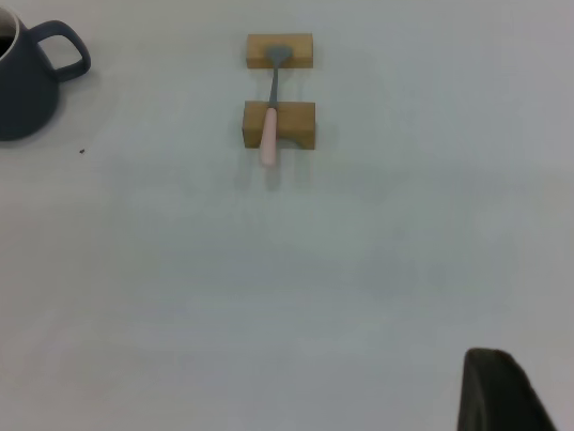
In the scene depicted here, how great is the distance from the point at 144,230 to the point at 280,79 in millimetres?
188

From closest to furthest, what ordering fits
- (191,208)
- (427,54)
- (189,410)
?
(189,410) < (191,208) < (427,54)

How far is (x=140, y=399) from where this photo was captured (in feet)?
1.515

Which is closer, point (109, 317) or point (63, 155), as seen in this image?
point (109, 317)

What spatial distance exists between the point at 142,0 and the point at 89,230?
25.4cm

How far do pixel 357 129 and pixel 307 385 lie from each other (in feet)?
0.741

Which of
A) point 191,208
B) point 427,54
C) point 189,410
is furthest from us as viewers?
point 427,54

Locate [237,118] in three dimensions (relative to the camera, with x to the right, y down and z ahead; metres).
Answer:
(-0.043, -0.086, 0.576)

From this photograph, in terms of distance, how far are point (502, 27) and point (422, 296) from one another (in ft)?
0.942

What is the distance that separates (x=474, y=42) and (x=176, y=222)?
1.057 ft

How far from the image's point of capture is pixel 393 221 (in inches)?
20.56

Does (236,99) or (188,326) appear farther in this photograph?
(236,99)

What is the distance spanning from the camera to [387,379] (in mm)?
463

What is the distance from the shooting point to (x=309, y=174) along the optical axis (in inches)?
21.49

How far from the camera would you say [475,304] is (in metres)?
0.487

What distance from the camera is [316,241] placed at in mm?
516

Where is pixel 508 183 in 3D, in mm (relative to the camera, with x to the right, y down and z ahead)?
(182, -26, 535)

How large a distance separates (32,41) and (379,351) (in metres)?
0.371

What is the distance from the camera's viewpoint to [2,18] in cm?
53.8

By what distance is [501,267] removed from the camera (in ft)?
1.643

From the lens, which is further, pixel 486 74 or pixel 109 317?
pixel 486 74

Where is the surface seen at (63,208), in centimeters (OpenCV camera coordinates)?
(-18.3, -0.6, 53.7)

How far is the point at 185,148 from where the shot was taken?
56.2 cm
